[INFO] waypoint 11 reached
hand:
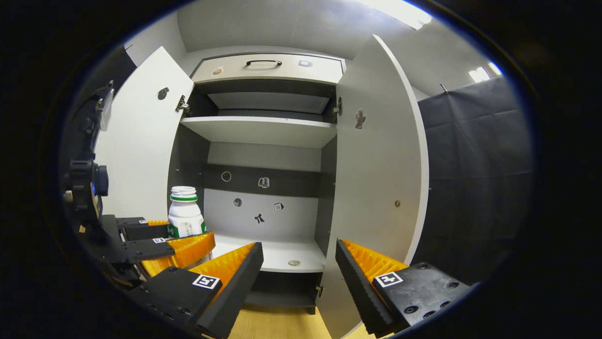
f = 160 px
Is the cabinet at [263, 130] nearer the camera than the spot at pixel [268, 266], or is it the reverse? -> The closer one is the spot at pixel [268, 266].
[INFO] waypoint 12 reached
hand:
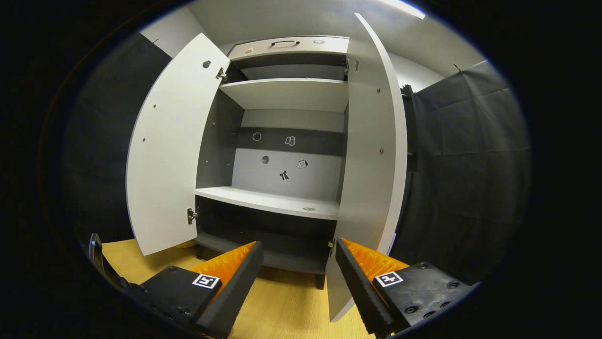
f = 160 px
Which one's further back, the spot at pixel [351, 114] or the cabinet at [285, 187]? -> The cabinet at [285, 187], by depth.
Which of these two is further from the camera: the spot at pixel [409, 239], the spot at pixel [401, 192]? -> The spot at pixel [409, 239], I'd say.
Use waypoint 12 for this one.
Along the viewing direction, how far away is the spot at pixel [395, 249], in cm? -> Roughly 79.8 centimetres from the viewpoint.
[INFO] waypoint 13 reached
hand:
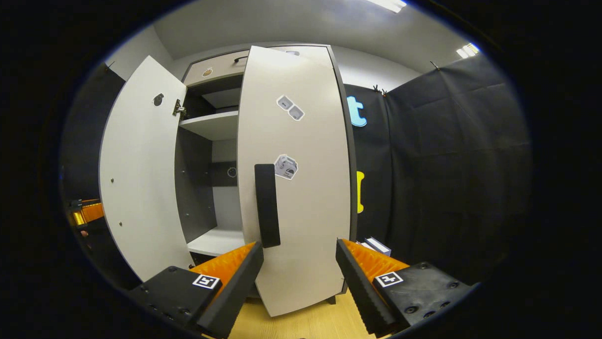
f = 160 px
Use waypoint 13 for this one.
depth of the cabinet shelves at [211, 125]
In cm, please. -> I'd say 43.0 centimetres.
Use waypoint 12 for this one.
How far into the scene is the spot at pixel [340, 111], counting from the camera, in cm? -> I'd estimate 63.3 centimetres.
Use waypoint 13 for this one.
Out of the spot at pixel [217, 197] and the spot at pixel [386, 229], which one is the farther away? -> The spot at pixel [386, 229] sits farther back.
